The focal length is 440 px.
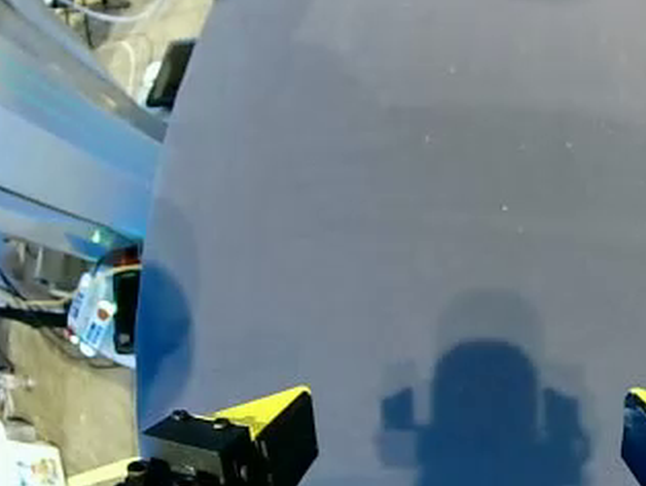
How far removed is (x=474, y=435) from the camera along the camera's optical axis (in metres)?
0.248

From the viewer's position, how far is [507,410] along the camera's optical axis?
0.243 m

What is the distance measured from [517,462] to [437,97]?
26.4cm

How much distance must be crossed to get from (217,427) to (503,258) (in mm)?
224

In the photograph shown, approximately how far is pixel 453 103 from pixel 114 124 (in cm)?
57.1

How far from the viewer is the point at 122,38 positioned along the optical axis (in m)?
1.825

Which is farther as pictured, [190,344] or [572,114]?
[190,344]

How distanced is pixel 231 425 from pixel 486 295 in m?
0.211

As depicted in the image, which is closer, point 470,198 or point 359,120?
point 470,198

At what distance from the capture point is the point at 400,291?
0.284 metres

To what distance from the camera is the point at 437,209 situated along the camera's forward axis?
0.285 m

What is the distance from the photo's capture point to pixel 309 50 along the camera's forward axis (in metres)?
0.356

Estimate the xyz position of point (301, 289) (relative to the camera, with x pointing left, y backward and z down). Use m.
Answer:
(0.016, -0.313, 0.033)

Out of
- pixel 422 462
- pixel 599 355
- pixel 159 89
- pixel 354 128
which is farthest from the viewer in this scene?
pixel 159 89

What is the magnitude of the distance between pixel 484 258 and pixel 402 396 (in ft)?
0.351

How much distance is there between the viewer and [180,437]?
0.273 ft

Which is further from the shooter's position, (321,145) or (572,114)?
(321,145)

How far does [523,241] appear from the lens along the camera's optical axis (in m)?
0.258

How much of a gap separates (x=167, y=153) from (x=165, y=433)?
0.352 metres

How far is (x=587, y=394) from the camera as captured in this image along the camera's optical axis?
22.4 cm

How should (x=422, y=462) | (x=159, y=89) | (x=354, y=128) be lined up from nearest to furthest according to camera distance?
(x=422, y=462)
(x=354, y=128)
(x=159, y=89)

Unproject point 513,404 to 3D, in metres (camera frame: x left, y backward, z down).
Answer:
(-0.115, -0.242, 0.105)

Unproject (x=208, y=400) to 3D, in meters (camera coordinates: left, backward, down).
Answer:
(0.099, -0.328, 0.123)
